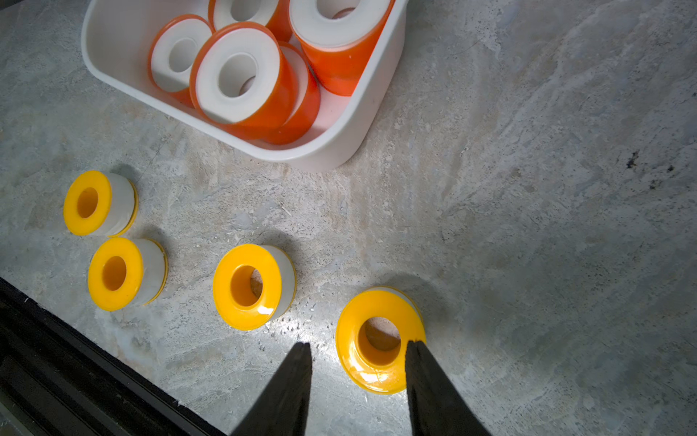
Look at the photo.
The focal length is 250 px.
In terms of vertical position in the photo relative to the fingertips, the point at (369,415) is further down.
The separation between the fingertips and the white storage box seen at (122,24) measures 0.31 meters.
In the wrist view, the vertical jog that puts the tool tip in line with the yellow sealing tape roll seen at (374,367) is 0.06 meters down.
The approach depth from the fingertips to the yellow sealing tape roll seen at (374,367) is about 0.03 meters.
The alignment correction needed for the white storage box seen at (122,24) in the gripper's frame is 0.20 meters left and 0.13 meters up.
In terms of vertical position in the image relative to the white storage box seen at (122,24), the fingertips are further down.
